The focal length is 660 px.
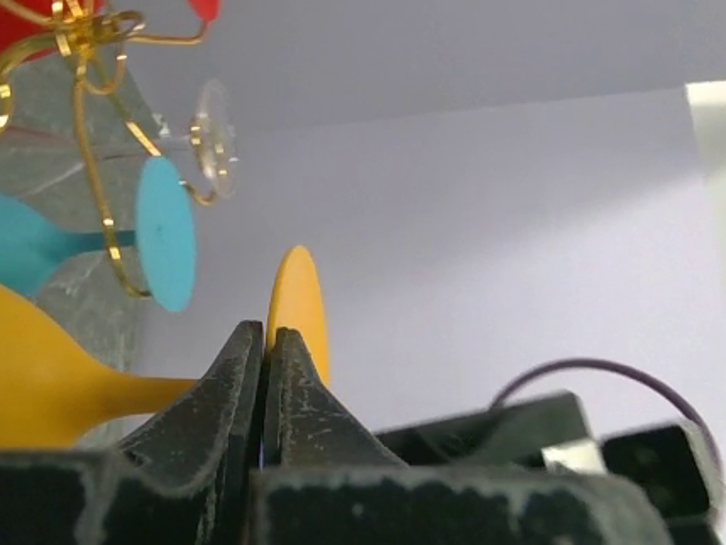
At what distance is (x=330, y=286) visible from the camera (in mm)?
1050

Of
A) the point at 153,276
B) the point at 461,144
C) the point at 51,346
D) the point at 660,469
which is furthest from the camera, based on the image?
the point at 461,144

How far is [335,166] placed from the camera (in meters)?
1.136

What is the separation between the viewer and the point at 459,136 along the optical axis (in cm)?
112.4

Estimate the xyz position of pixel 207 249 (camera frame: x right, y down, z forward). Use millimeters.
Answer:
(-265, -39, 1106)

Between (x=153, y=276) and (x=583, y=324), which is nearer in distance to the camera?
(x=153, y=276)

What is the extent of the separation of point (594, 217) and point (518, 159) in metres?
0.150

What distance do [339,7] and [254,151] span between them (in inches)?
12.99

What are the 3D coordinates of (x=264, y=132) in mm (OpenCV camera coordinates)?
(-178, -253, 1184)

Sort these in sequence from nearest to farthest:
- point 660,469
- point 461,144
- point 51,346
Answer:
point 51,346 < point 660,469 < point 461,144

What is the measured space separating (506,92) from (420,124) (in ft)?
0.488

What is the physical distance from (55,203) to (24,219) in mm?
548

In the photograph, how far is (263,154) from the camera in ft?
3.827

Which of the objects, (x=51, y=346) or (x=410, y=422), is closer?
(x=51, y=346)

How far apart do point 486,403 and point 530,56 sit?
1.721 ft

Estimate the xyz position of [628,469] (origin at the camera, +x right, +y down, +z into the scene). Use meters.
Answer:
(0.123, 0.092, 0.321)

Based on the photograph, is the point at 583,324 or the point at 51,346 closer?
the point at 51,346

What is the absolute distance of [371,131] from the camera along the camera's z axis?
1.154 meters

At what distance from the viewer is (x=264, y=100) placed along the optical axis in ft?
3.635

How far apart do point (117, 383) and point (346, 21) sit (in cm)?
88.1

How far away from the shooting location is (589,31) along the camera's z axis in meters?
0.977

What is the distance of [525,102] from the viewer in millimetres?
1126

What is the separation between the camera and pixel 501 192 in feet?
3.533
